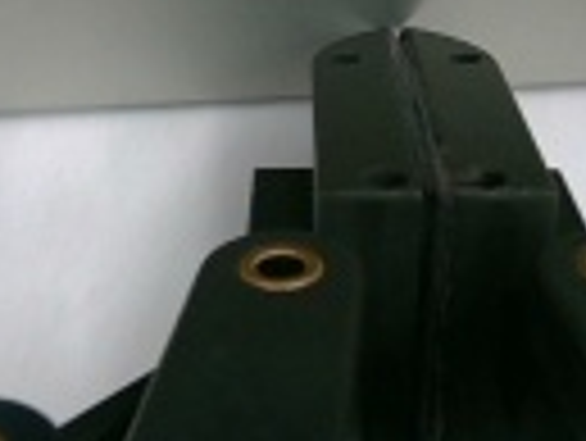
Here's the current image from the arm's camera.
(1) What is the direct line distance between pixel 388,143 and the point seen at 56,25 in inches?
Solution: 1.4 in
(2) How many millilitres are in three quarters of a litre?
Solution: Three quarters of a litre is 750 millilitres.
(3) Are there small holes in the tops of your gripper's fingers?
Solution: Yes, there are.
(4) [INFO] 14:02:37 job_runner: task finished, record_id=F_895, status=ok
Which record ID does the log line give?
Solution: F_895
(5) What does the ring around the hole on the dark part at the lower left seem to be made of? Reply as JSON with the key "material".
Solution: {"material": "brass-coloured metal"}
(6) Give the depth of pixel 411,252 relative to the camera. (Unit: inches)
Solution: 3.0 in
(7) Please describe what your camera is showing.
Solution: A dark gripper with its two fingers nearly closed together points toward a plain, pale surface, with a greyer area along the top of the view.
